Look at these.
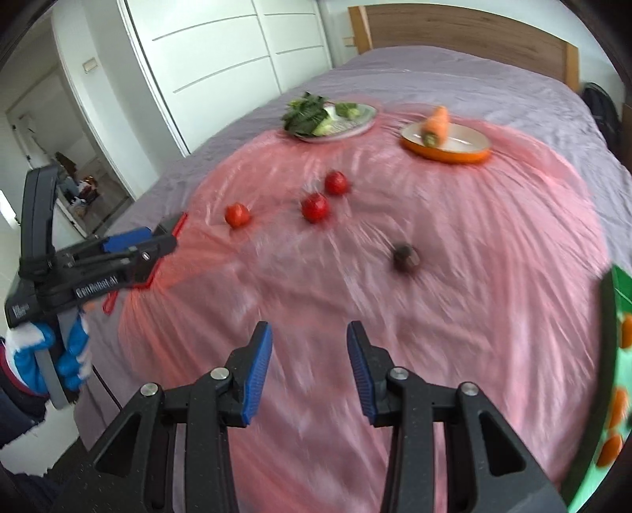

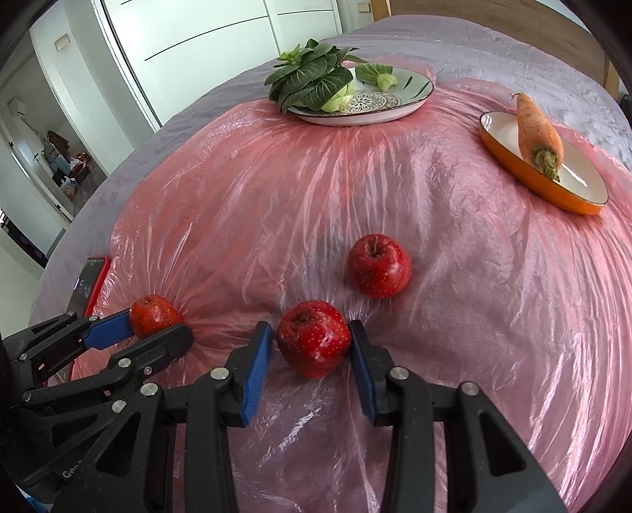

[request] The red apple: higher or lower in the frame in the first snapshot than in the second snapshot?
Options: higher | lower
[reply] higher
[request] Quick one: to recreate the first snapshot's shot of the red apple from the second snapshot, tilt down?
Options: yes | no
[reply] yes
